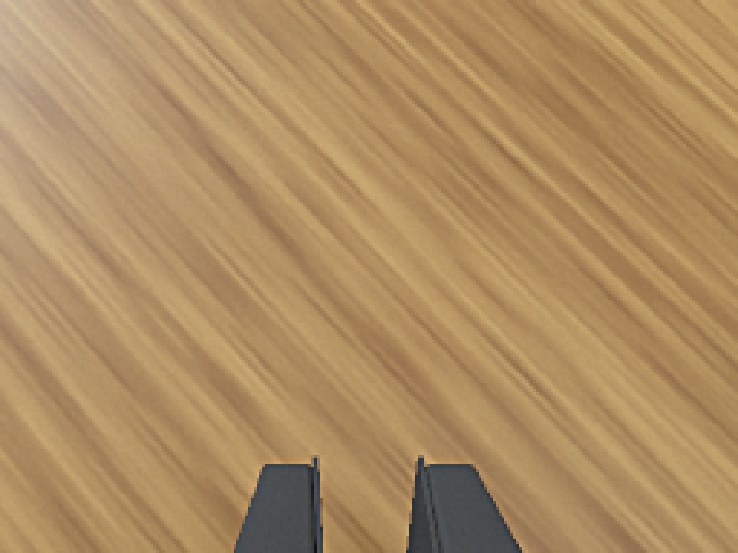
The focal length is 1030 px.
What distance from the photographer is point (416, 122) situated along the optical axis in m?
0.15

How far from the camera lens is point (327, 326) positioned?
13.9 centimetres

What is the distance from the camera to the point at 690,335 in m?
0.14

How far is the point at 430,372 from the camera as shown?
0.452 ft

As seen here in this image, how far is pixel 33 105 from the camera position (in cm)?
14.8

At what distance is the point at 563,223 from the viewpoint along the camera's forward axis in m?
0.15

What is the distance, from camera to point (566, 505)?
0.13 metres
